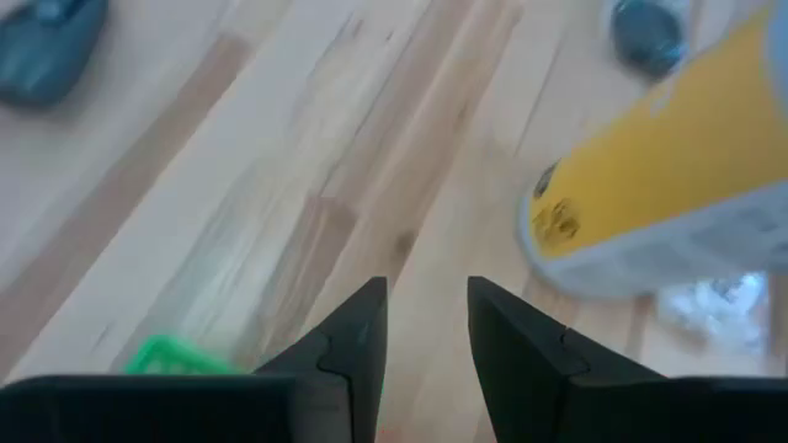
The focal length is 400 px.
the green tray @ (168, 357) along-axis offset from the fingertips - 6.4 cm
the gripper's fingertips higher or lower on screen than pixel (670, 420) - higher
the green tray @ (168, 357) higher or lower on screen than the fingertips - lower
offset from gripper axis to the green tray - left by 12.3 cm / down by 7.3 cm
